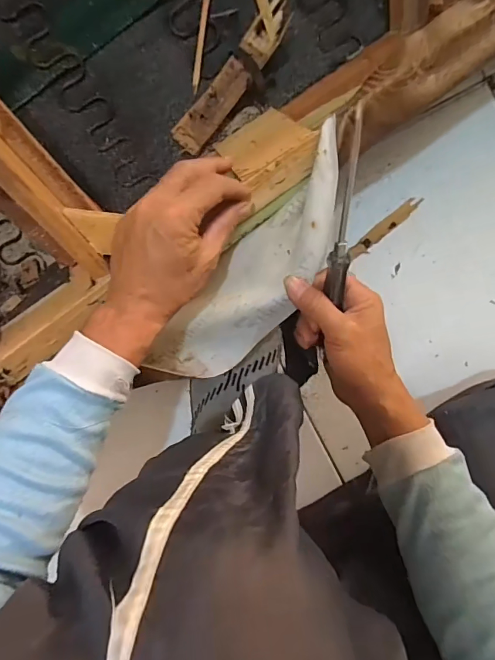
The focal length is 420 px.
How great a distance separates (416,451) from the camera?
0.364 m

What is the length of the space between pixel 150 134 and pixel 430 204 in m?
0.359

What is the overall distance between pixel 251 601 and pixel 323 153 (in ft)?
1.108

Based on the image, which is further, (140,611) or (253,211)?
(253,211)

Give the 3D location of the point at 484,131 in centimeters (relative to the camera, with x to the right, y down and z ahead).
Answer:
(30.2, -25.5, 52.6)

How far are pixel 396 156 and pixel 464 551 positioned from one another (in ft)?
1.451

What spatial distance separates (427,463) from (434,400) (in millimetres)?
228

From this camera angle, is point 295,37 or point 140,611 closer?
point 140,611

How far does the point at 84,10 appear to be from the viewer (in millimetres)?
389

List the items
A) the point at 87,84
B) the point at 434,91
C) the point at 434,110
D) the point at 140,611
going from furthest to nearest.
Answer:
the point at 434,110 > the point at 87,84 > the point at 434,91 > the point at 140,611

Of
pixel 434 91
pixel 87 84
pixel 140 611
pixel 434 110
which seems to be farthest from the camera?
pixel 434 110

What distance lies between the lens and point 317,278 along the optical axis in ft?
1.299

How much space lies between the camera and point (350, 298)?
398 mm

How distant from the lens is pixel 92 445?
0.327m

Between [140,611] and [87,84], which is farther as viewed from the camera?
[87,84]

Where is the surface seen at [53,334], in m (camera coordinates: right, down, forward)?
(-0.185, 0.003, 0.396)

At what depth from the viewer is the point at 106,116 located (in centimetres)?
44.3

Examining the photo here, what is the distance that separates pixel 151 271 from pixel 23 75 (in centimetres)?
27.1

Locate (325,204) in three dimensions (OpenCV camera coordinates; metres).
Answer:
(0.071, -0.115, 0.377)

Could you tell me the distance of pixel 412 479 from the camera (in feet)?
1.197

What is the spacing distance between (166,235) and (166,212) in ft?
0.058

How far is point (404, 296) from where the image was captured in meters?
0.554

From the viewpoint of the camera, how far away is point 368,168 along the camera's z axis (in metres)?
0.539
